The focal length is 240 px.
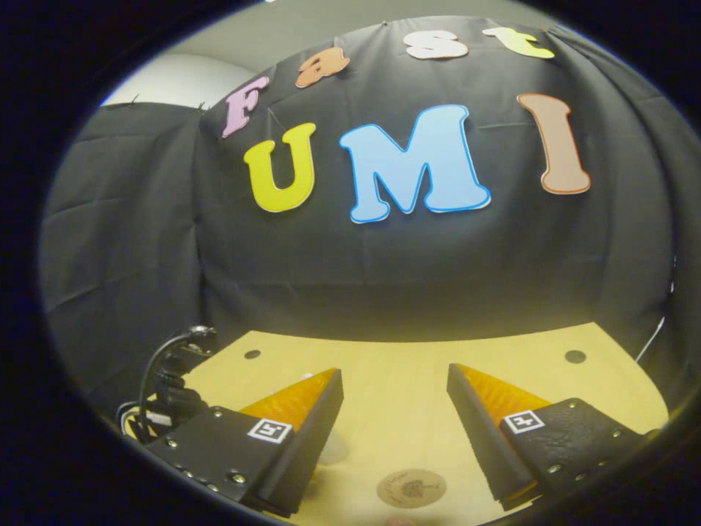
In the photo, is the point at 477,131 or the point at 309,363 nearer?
the point at 477,131

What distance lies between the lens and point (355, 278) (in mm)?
675

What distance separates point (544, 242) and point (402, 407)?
1.629 feet

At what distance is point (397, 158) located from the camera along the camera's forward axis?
537 millimetres

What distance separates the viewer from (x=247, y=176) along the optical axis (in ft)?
2.650

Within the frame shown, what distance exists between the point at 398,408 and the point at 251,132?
112.2 centimetres

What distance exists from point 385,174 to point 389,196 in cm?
6.9

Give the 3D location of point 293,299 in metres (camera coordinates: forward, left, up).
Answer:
(0.809, 0.207, -0.143)

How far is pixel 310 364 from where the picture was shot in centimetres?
54.0

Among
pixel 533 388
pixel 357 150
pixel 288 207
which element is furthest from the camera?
pixel 288 207

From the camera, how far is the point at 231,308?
101.2cm

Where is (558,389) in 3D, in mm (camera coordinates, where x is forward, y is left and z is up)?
(230, -358, -260)

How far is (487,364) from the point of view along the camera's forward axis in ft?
1.293

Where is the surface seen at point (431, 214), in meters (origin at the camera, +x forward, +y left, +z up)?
(0.524, -0.191, 0.134)

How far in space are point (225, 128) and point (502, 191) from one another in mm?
1197

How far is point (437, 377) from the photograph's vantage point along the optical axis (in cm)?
39.8

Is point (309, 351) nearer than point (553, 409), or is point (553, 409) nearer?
point (553, 409)

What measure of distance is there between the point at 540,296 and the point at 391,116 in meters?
0.666

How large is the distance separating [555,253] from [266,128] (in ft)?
3.455

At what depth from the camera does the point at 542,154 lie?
0.339 m

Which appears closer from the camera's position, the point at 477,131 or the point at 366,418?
the point at 366,418

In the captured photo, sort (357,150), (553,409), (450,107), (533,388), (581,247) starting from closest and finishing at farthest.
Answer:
(553,409) → (533,388) → (581,247) → (450,107) → (357,150)

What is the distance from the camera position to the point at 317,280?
0.744m
